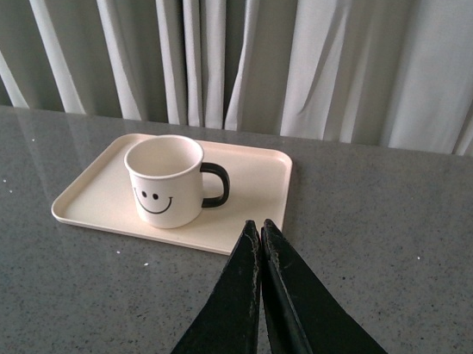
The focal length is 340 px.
For my lab report, what is the width of the mug?
4 in
Distance of the mug from the lens?
18 in
